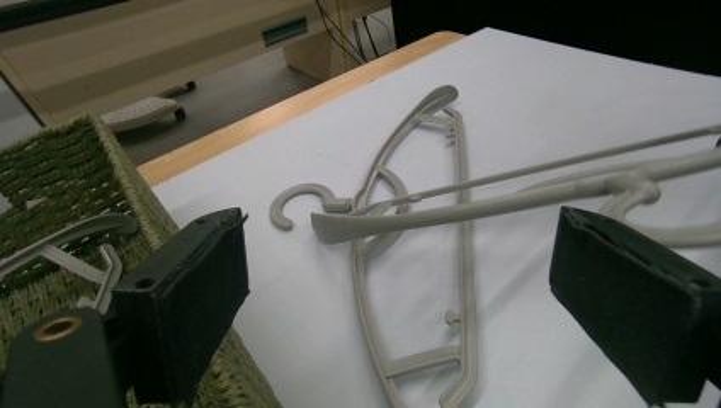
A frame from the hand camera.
### Which is farther out, point (527, 213) or point (225, 82)?
point (225, 82)

### How far do you reckon point (701, 143) is from point (225, 82)? Round it.
around 85 inches

### Calculate the distance from point (527, 213) to point (670, 155). Round it.
around 7 inches

### Point (670, 155) is how far from the camera? Round it.
around 14 inches

### how far away is point (529, 24) from the camera in this shot
Round it.
around 41 inches

### How far away from the viewer does point (618, 308) sit? Round it.
around 3 inches

### Depth reading at point (701, 143)? Round it.
around 15 inches

